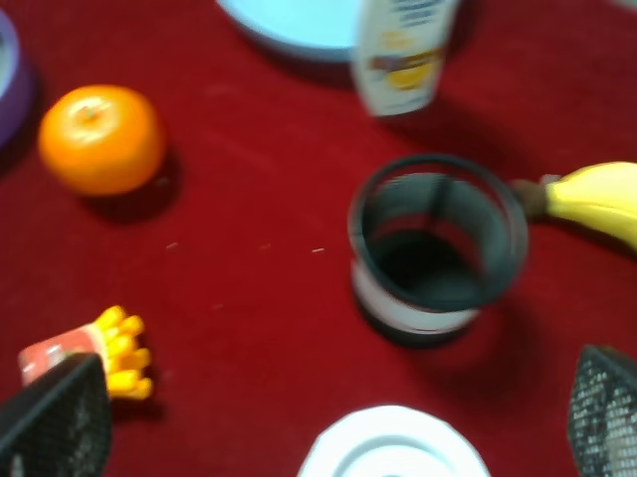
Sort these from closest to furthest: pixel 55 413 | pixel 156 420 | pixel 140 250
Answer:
pixel 55 413 < pixel 156 420 < pixel 140 250

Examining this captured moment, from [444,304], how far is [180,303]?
17.8 cm

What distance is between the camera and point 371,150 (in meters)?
0.440

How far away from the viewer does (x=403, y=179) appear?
1.122 feet

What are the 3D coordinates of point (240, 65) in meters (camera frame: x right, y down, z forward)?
(-0.062, -0.136, 0.471)

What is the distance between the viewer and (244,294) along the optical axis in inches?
15.51

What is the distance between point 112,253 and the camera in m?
0.406

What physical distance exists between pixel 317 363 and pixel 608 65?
32.2cm

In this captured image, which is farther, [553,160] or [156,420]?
[553,160]

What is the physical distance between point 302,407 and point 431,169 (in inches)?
6.31

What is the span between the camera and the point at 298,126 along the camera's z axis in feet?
1.470

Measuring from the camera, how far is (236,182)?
1.407ft

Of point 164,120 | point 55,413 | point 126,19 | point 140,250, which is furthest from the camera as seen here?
point 126,19

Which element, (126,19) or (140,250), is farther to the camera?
(126,19)

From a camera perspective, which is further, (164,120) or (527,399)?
(164,120)

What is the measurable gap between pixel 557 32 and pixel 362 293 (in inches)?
11.31

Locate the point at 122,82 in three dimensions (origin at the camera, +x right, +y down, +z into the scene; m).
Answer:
(-0.150, -0.119, 0.464)

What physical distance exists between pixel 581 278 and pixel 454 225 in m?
0.096

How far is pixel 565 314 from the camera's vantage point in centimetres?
38.7

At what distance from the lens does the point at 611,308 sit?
0.389m

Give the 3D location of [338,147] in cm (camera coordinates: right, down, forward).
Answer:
(1.3, -6.7, 44.0)

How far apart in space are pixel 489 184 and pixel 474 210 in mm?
26

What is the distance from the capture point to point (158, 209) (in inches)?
16.54
